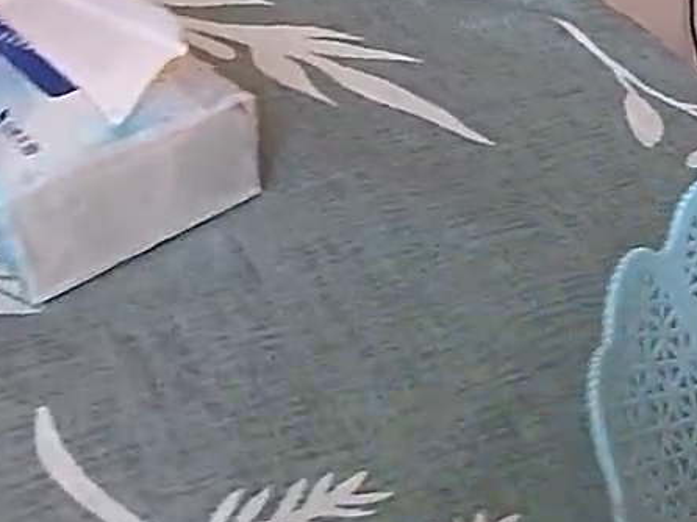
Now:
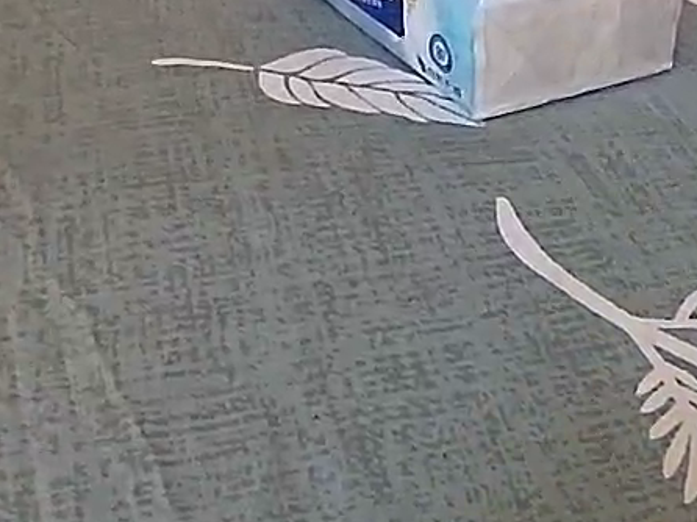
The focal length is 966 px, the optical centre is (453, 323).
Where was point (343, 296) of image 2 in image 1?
out of view
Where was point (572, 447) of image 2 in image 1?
out of view
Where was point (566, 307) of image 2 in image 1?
out of view
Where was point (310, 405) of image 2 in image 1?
out of view
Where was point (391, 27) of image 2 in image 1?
out of view
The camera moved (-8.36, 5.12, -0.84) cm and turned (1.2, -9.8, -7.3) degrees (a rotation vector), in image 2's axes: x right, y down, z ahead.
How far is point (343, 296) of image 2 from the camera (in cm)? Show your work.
Match in image 1: out of view, so can't triangulate
Depth by eye ≈ 23.6 cm
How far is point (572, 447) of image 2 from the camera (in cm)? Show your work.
Match in image 1: out of view, so can't triangulate
Depth by eye ≈ 21.1 cm
